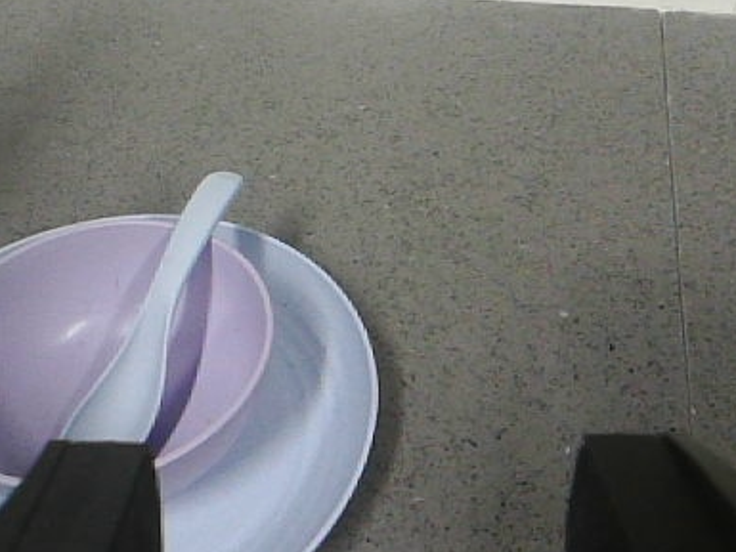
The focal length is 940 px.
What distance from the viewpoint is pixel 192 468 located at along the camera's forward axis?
1.130 feet

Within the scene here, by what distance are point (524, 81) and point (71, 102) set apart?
0.941 ft

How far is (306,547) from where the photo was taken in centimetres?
34.0

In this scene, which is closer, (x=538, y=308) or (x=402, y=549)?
(x=402, y=549)

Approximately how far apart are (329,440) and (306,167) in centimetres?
20.1

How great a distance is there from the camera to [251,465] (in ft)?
1.28

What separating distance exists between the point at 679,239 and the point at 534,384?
12.7 cm

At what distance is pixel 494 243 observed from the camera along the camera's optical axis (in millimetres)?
491

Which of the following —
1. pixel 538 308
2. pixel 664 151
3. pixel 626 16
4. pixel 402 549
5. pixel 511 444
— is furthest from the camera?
pixel 626 16

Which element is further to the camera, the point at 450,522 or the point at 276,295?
the point at 276,295

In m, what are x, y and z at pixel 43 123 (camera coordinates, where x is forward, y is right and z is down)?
(0.580, -0.200, -0.094)

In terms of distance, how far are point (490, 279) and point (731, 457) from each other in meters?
0.14

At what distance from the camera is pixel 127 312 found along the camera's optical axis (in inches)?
17.14

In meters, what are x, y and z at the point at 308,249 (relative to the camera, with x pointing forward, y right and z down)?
(0.492, -0.031, -0.014)

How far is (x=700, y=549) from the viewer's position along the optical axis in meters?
0.09

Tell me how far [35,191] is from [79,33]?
17.3cm

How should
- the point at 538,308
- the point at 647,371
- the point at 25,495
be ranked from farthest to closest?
1. the point at 538,308
2. the point at 647,371
3. the point at 25,495

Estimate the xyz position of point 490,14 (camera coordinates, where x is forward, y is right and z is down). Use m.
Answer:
(0.658, 0.085, -0.183)

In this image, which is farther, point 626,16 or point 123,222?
point 626,16

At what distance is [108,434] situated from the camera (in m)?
0.40

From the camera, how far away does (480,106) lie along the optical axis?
0.58 meters

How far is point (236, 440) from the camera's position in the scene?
364 mm

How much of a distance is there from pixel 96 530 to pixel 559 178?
1.517ft
